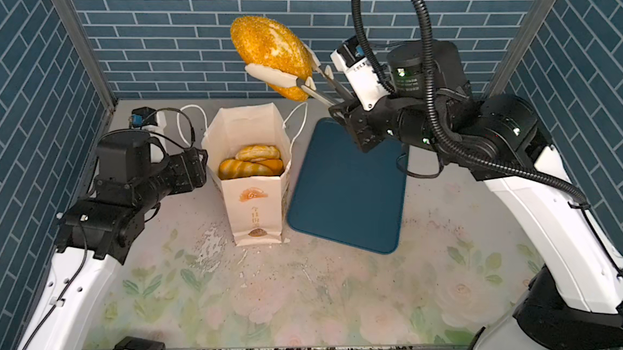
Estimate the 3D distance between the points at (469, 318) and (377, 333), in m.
0.201
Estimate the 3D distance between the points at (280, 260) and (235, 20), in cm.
54.6
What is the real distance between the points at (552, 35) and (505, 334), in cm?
78.4
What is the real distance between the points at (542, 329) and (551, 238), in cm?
13.5
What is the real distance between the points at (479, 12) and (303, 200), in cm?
67.7
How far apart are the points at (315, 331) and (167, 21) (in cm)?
84.9
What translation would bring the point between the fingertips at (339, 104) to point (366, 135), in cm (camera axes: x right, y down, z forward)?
2.5, 4.8, -8.7
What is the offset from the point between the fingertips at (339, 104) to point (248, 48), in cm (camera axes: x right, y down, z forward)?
-14.4, -9.5, 2.6
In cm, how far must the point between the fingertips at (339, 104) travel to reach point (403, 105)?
18.4
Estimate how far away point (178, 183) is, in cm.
64.3
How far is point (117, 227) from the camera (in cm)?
47.5
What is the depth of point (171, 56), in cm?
116.1
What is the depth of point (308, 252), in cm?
92.8
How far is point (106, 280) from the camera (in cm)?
46.7
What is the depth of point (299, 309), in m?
0.847
